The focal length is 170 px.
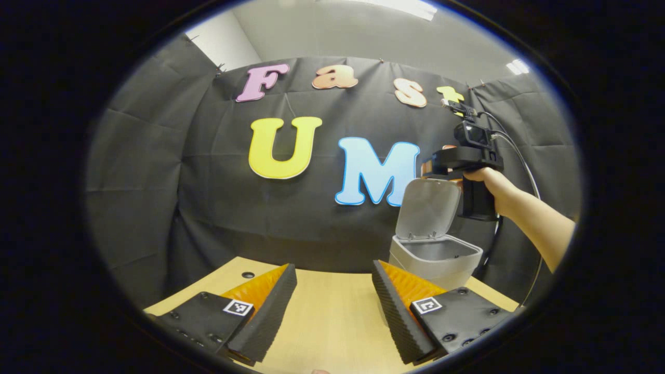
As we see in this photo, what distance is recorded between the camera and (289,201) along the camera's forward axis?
2.365 feet

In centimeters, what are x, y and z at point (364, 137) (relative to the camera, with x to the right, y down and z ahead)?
(16.2, -28.8, 73.0)

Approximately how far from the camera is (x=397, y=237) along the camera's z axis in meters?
0.47

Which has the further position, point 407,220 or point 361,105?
point 361,105

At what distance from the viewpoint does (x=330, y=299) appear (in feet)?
1.58

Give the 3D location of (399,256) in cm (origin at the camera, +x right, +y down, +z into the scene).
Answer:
(17.6, 18.7, 36.3)

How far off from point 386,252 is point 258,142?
0.86m

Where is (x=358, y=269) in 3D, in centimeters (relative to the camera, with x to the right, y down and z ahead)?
(14.2, 43.4, 72.7)

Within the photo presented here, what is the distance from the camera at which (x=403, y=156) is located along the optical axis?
2.381 feet

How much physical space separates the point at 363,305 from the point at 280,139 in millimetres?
858

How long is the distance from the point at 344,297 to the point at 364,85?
1.15 meters

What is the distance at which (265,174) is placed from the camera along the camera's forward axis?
0.71m

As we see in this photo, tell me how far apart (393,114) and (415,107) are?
0.594 ft

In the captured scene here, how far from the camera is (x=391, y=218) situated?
732 mm

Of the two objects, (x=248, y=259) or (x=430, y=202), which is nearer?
(x=430, y=202)

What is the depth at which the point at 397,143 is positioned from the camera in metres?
0.73

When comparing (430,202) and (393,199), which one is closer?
(430,202)

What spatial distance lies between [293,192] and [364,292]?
1.872 feet

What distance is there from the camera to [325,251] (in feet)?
2.38

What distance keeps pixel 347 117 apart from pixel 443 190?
0.57 meters

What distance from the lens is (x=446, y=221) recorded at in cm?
45.0
